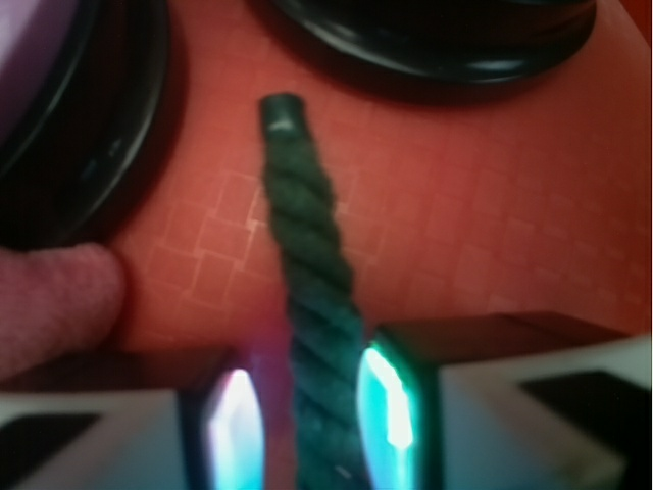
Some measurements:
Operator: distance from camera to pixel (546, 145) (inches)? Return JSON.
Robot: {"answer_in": 2.9}
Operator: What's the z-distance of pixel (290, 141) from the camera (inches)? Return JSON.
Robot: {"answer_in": 2.7}
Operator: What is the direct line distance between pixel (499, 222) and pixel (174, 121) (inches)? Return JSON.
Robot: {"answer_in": 2.8}
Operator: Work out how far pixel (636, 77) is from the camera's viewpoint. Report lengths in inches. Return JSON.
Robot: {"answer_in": 3.1}
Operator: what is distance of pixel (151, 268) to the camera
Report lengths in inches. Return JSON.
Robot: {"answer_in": 2.6}
